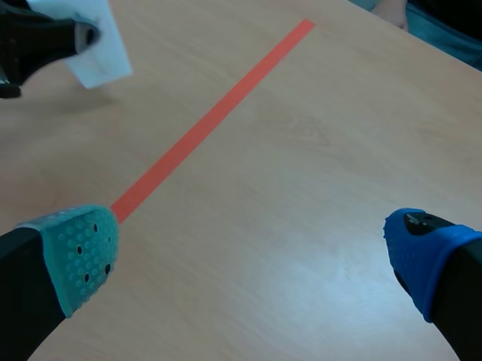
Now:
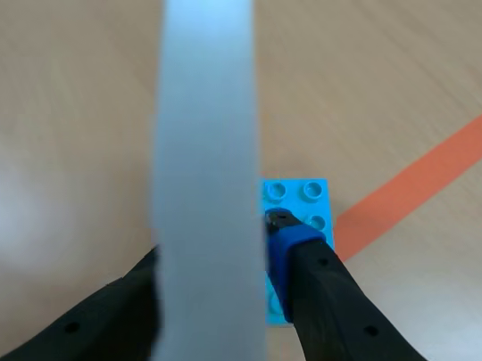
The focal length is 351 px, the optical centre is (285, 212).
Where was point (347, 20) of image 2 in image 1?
[166, 52]
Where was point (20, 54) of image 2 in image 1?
out of view
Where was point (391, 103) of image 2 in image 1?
[198, 88]
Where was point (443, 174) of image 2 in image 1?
[228, 114]
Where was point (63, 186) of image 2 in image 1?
[36, 158]
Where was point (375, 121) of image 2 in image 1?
[192, 98]
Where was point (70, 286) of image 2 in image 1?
[61, 198]
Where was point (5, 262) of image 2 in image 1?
[20, 197]
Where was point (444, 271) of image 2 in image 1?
[236, 152]
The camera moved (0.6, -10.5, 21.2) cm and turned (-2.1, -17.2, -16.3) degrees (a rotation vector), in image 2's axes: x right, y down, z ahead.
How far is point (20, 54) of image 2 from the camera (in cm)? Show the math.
Same point in image 1: out of view, so can't triangulate
Estimated depth ≈ 21.4 cm
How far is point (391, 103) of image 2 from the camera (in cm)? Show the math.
Same point in image 1: (198, 88)
Lens distortion: small
With the camera's turn undone = (198, 88) rotated by (2.1, 17.2, 16.3) degrees = (343, 71)
Parallax in x = 343 − 391 = -48 px
Pixels from centre = 343 − 285 = 58 px
Depth = (focal length × move right − pixels from centre × move ahead) ÷ parallax = (351 × 0.6 − 58 × 21.2) ÷ (-48) = (210.6 − 1229.6) ÷ (-48) = -1019 ÷ (-48) = 21.2 cm
